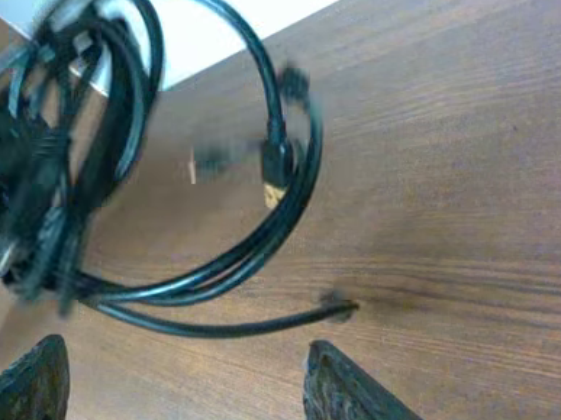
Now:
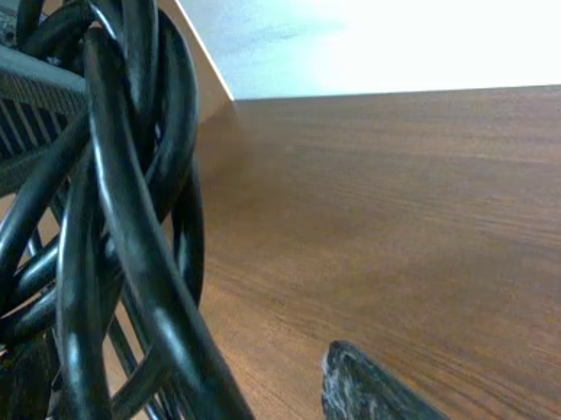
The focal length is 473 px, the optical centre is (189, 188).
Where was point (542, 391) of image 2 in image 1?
[447, 253]
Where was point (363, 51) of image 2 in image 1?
[211, 17]
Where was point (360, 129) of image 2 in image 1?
[238, 88]
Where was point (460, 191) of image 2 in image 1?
[333, 107]
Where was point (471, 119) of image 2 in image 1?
[323, 38]
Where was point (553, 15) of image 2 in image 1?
out of view
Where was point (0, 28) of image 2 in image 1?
moved
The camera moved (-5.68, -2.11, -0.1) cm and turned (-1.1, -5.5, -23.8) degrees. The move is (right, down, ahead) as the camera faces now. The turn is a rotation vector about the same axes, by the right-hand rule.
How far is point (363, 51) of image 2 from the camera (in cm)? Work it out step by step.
In image 1: (211, 17)
Lens distortion: small
Corrected for the turn = (211, 17) rotated by (1.1, 5.5, 23.8) degrees = (327, 38)
Disparity in x = 327 - 363 = -36 px
Pixels from centre = 327 - 189 = 138 px
Depth = (focal length · move right - pixels from centre · move ahead) / disparity = (473 · (-5.68) - 138 · (-0.1)) / (-36) = (-2686.64 - (-13.8)) / (-36) = -2672.84 / (-36) = 74.2 cm
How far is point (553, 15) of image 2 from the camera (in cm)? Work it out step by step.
In image 1: out of view, so can't triangulate
Depth by eye ≈ 50.7 cm
